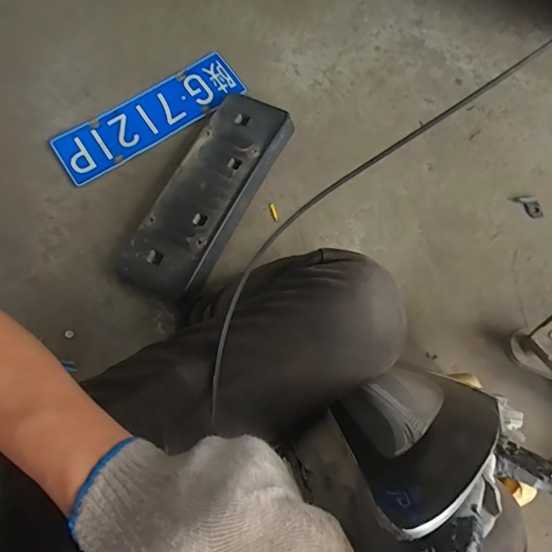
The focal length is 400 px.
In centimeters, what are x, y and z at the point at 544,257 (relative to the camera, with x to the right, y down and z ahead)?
(54.6, -3.8, 81.6)

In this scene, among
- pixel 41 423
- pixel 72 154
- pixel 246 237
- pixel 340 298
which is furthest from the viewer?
pixel 72 154

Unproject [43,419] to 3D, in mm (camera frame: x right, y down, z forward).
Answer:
(-133, 82, 229)

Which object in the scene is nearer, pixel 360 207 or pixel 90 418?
pixel 90 418

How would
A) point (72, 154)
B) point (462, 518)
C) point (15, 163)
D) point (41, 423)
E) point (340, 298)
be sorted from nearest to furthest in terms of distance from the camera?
point (462, 518), point (41, 423), point (340, 298), point (72, 154), point (15, 163)

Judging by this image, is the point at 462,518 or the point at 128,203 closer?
the point at 462,518

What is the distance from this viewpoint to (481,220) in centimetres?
83.7

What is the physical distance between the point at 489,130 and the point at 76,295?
95.7cm

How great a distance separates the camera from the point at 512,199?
2.780 ft

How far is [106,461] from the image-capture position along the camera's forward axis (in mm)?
219

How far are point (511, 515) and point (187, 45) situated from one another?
1150mm

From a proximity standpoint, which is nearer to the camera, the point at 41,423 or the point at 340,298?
the point at 41,423

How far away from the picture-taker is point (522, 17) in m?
1.014

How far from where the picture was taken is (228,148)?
85.5cm

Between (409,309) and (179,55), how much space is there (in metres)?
0.853

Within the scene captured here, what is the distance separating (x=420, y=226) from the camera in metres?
0.835

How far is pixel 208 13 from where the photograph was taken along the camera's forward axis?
103.1 cm

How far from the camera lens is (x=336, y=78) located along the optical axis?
3.076ft

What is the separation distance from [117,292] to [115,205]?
0.702 ft

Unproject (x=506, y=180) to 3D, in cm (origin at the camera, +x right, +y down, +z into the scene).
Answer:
(49.6, -20.5, 86.2)

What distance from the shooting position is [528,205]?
2.759 ft

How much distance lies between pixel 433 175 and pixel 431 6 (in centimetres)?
48.8

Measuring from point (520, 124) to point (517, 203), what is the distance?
0.672 ft
